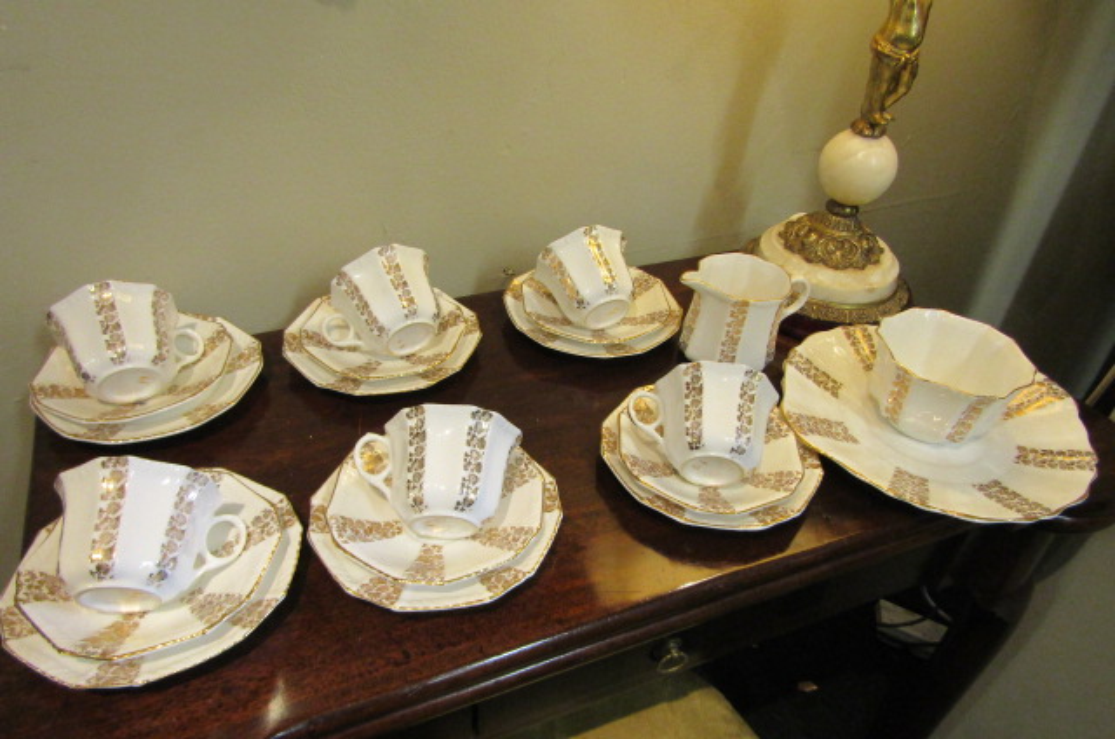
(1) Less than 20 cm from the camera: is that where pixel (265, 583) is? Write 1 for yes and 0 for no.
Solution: 0
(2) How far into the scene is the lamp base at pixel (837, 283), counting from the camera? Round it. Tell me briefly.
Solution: Approximately 80 cm.
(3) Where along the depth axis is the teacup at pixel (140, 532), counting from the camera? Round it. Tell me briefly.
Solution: Looks like 53 cm.
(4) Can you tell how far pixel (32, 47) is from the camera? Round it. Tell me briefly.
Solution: 62 cm.
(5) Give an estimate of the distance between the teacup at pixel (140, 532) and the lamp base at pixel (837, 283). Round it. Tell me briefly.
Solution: ~57 cm
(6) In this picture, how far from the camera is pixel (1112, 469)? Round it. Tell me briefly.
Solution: 69 cm, roughly.
